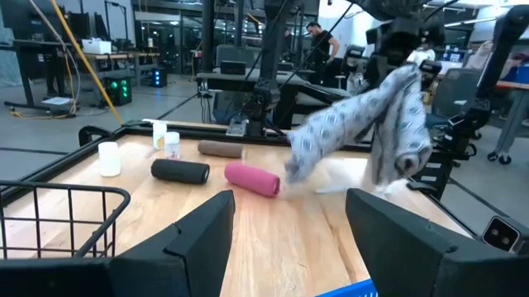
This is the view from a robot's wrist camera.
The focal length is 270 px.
To drag a cursor across this photo from the black roll located at (171,170) to the pink roll located at (252,178), which way would you move the mouse, right or left?
[A] right
[B] left
Answer: A
Scanning sideways across the image, starting from which edge, right or left, would the gray towel located at (386,108) turn up sooner?
[A] right
[B] left
Answer: A
Nudging the black roll located at (171,170) sideways with fingers on its right side in the camera's view: away from the gripper or toward the gripper?
[A] toward the gripper
[B] away from the gripper
Answer: B
